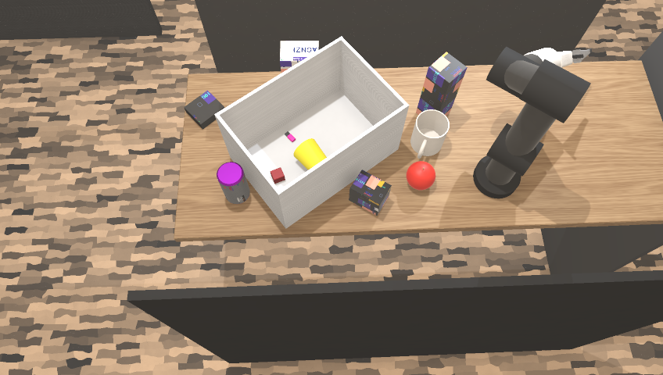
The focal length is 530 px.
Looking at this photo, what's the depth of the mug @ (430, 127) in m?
1.47 m

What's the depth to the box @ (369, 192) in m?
1.31 m

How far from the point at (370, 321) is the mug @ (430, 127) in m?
0.55 m

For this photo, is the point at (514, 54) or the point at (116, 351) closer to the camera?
The point at (514, 54)

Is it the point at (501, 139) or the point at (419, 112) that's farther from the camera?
The point at (419, 112)

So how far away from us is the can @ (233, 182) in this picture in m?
1.27 m

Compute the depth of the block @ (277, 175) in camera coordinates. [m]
1.38 m

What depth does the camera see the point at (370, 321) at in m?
1.36 m

